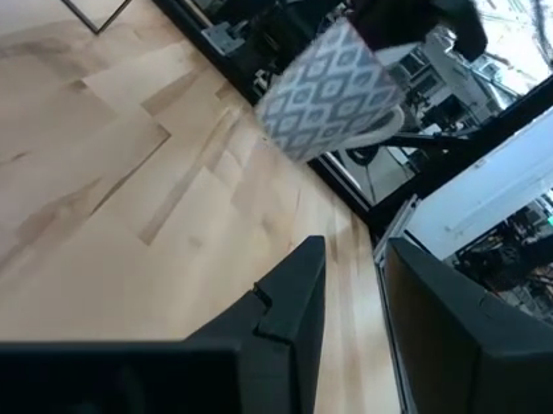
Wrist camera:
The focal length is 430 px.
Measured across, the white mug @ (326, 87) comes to 102 millimeters.
